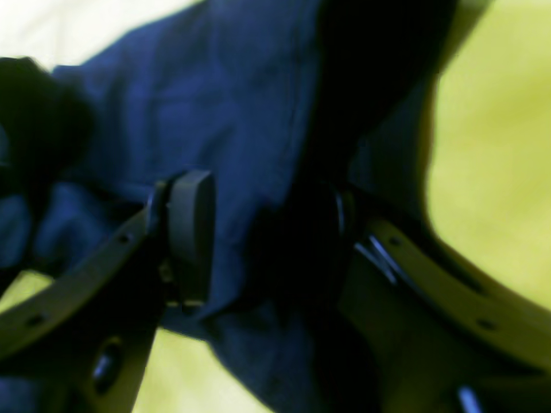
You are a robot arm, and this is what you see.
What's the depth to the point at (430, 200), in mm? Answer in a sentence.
From the viewpoint of this photo, the point at (430, 200) is 108 millimeters away.
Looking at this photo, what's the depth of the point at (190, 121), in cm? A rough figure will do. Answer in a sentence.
The point at (190, 121) sits 16 centimeters from the camera.
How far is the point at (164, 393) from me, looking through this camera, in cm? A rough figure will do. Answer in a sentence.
The camera is separated from the point at (164, 393) by 19 centimeters.
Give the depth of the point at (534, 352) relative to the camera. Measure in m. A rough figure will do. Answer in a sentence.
The point at (534, 352) has a depth from the camera of 0.05 meters.
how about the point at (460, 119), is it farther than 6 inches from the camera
nope
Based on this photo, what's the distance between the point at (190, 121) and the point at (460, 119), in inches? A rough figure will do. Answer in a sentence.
The direct distance between the point at (190, 121) and the point at (460, 119) works out to 5 inches.
